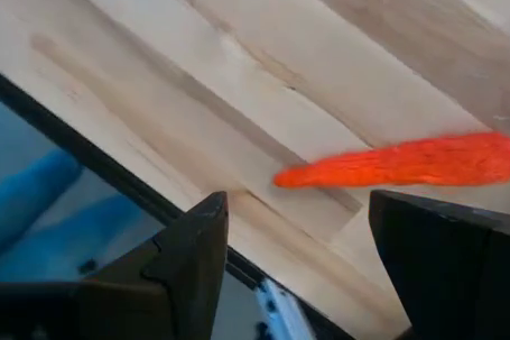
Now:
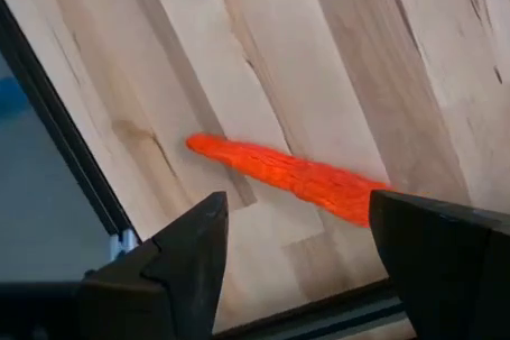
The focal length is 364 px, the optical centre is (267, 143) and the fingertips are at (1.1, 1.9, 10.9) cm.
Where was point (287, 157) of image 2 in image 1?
[368, 153]
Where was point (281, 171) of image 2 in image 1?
[369, 168]
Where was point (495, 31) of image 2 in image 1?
out of view
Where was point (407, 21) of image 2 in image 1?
out of view
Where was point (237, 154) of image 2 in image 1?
[322, 172]
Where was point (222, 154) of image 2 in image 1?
[309, 178]
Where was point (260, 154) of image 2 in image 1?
[343, 162]
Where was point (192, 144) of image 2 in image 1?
[280, 182]
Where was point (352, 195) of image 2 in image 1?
[451, 159]
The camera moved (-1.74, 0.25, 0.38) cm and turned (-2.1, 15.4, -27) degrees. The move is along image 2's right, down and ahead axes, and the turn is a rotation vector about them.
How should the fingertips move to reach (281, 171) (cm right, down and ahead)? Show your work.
Match in image 1: (369, 168)
Lens distortion: small
Without the rotation = (369, 168) rotated by (2.1, -15.4, 27) degrees = (253, 174)
Shift in x = 253 - 281 = -28 px
Pixels from centre = 253 - 267 = -14 px
Depth = (focal length · move right - pixels from centre · move ahead) / shift = (364 · (-1.74) - (-14) · 0.38) / (-28) = (-633.36 - (-5.32)) / (-28) = -628.04 / (-28) = 22.4 cm
Right of the camera = (x - centre x) · depth / focal length = (281 - 267) · 22.4 / 364 = 0.9 cm
Down from the camera = (y - centre y) · depth / focal length = (171 - 143) · 22.4 / 364 = 1.7 cm
Offset = (right, down, depth) - fingertips = (0.9, 1.7, 22.4) - (1.1, 1.9, 10.9) = (-0.2, -0.2, 11.5) cm
Between the fingers? no
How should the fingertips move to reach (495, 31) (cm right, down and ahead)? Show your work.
Match in image 1: out of view, so can't triangulate
Estimated depth ≈ 21.1 cm
Right of the camera ≈ 13.4 cm
Down from the camera ≈ -6.5 cm
Offset = (right, down, depth) - fingertips = (13.4, -6.5, 21.1) - (1.1, 1.9, 10.9) = (12.3, -8.4, 10.2) cm
Between the fingers? no
